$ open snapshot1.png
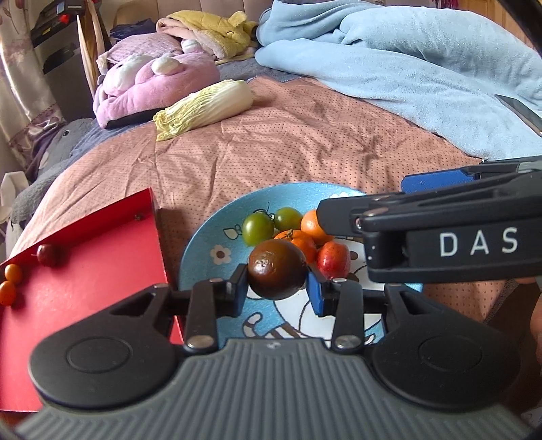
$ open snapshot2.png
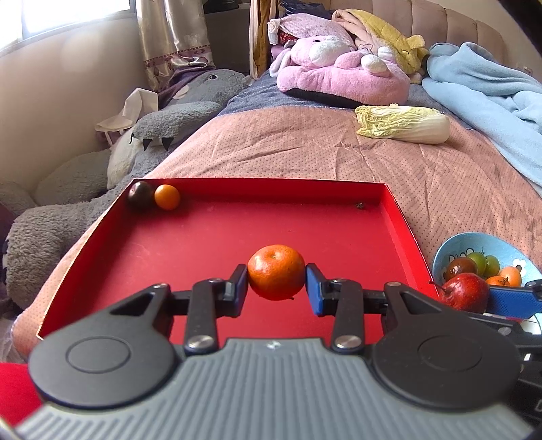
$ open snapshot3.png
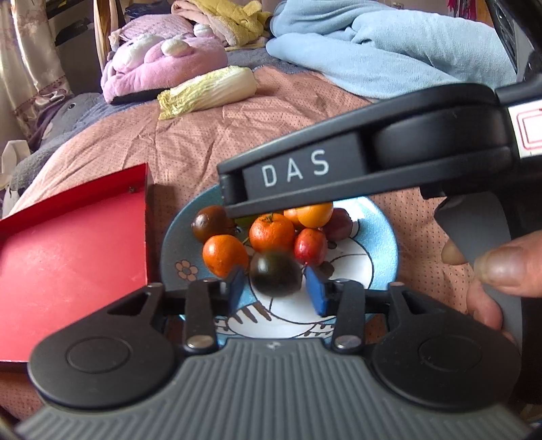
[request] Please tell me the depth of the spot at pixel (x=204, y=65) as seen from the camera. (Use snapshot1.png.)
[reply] 0.553 m
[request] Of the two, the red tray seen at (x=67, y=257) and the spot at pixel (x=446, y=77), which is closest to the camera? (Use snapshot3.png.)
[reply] The red tray seen at (x=67, y=257)
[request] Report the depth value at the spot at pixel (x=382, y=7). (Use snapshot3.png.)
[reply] 0.512 m
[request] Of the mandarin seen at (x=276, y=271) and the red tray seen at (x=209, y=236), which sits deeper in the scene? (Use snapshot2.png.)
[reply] The red tray
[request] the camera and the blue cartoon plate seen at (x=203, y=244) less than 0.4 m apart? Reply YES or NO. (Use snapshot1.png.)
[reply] YES
